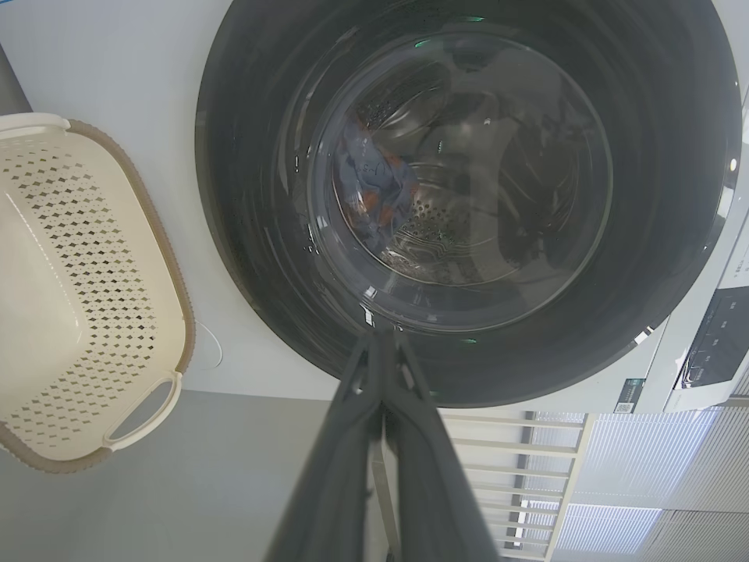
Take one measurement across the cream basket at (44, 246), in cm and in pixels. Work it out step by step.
Actual size ≈ 29.0 cm
Opposite edges: (44, 114), (44, 470)
Apparent size = 470 - 114 = 356 px
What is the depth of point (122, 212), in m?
0.402
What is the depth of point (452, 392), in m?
0.431
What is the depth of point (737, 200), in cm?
32.6
